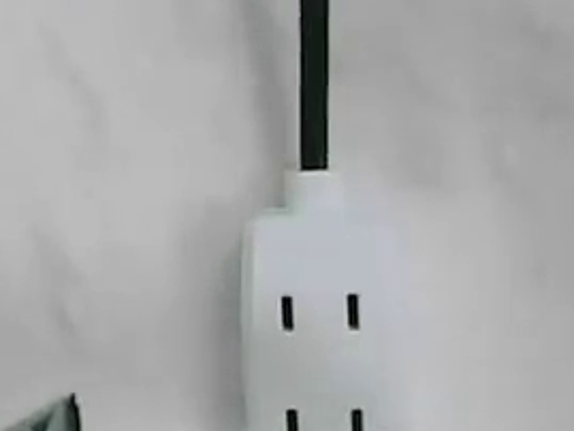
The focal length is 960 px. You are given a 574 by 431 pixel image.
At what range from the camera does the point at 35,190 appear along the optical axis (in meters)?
0.201

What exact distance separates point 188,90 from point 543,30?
0.069m

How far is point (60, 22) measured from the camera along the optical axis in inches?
7.84

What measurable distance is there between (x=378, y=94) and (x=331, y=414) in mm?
64

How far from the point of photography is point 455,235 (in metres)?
0.198

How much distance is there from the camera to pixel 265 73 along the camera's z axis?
0.649 feet

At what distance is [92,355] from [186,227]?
0.035m

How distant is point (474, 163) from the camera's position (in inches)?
7.76

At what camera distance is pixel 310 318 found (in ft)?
0.635

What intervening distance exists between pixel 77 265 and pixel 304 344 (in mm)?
51

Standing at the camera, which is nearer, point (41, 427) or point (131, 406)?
point (41, 427)

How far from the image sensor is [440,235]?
198mm

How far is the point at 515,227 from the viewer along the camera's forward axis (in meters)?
0.197

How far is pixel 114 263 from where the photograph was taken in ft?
0.660

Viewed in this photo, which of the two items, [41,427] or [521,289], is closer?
[41,427]

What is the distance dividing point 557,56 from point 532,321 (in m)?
0.051

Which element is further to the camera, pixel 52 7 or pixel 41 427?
pixel 52 7

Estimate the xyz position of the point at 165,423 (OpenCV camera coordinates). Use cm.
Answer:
(-2.6, 4.4, 20.3)

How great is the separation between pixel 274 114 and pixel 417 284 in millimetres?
45

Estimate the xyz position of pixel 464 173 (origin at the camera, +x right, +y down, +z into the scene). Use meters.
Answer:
(0.034, -0.008, 0.197)

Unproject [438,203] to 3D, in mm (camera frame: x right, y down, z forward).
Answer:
(29, -2, 198)
